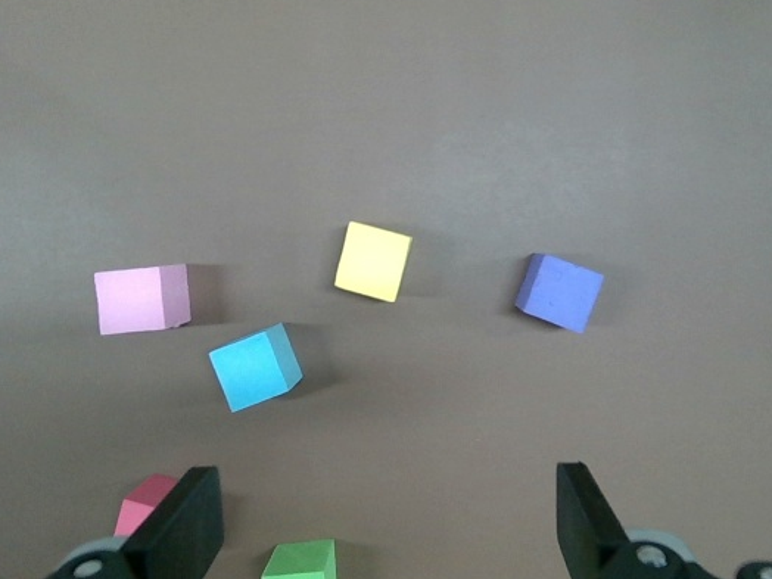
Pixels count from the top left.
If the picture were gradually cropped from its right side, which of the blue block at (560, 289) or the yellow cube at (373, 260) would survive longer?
the yellow cube
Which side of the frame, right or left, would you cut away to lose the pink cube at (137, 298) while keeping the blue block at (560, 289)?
left
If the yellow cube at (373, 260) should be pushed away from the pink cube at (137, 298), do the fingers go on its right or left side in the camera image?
left
